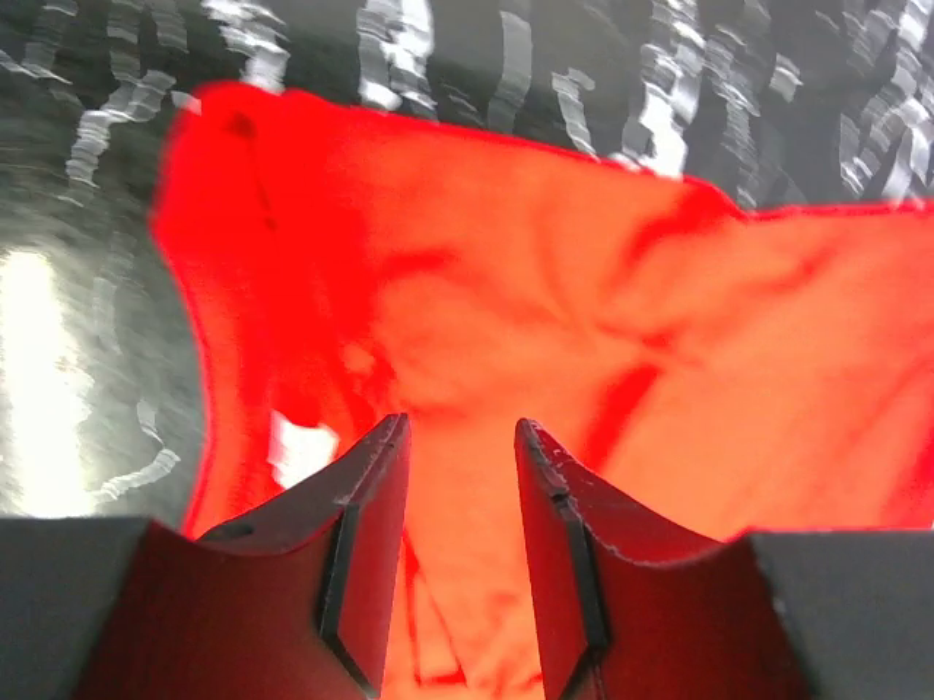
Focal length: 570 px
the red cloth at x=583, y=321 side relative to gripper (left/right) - Right
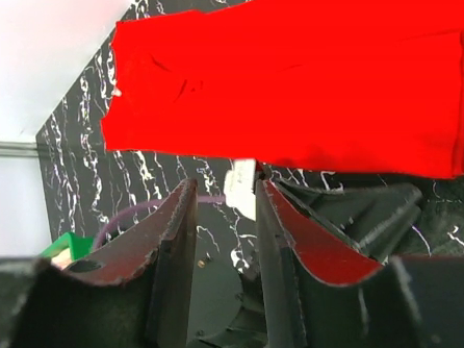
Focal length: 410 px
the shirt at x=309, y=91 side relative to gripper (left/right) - Right
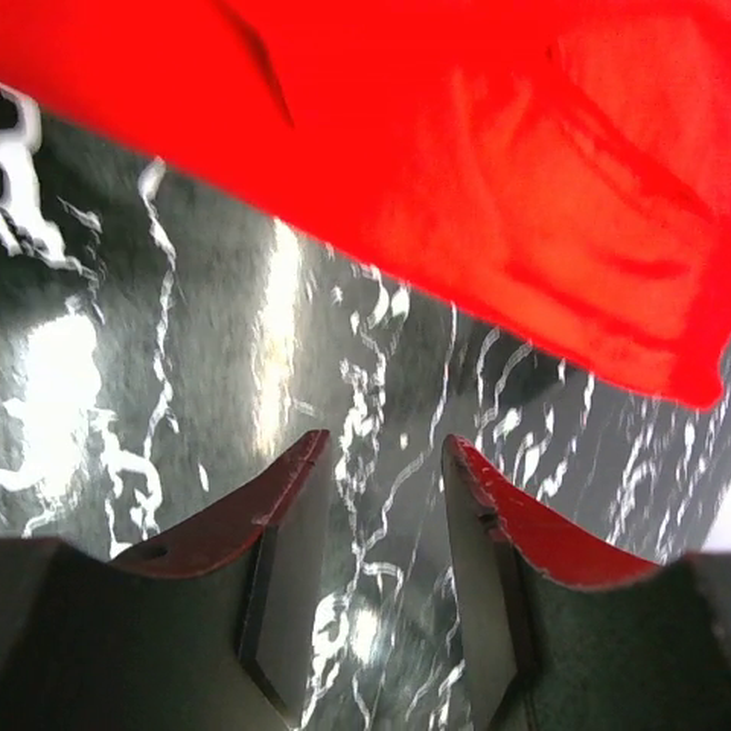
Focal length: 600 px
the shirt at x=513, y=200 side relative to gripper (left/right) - Right
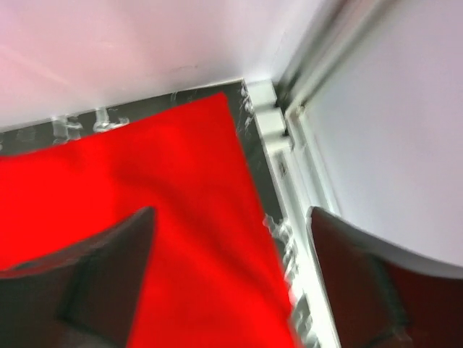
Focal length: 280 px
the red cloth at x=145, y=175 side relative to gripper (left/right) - Left
